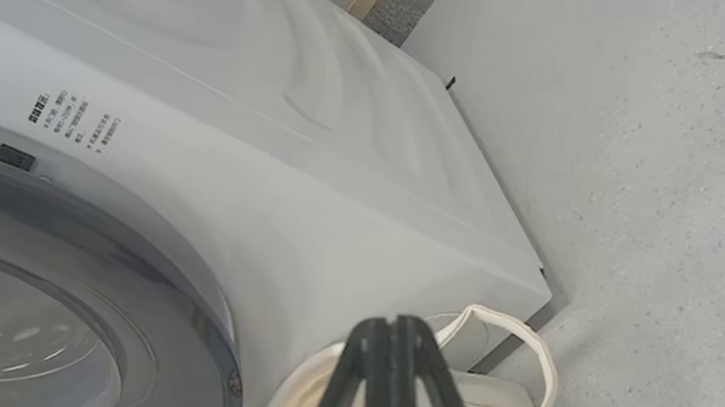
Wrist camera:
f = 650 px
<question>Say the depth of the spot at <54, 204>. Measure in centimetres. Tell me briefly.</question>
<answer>Seen from the camera, the spot at <54, 204> lies at a depth of 41.3 centimetres.</answer>
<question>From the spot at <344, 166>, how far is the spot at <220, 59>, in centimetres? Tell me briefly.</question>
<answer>Measured point to point, the spot at <344, 166> and the spot at <220, 59> are 12.6 centimetres apart.</answer>
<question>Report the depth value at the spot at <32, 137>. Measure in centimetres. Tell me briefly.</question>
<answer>Along the camera's viewing axis, the spot at <32, 137> is 45.3 centimetres out.</answer>
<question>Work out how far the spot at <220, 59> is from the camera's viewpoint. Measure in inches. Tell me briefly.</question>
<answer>In this image, the depth of the spot at <220, 59> is roughly 21.1 inches.</answer>
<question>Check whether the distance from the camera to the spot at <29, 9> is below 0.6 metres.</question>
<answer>yes</answer>
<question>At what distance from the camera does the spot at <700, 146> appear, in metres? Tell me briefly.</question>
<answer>In camera coordinates, the spot at <700, 146> has a depth of 0.616 metres.</answer>
